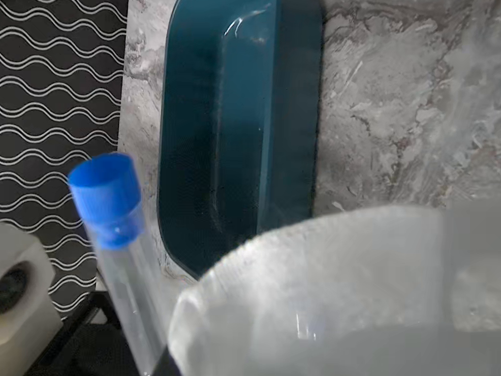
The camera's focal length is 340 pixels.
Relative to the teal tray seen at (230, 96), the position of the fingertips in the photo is lower.
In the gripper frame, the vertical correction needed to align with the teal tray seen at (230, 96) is 3 centimeters down.
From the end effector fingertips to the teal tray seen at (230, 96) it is 28 centimeters.
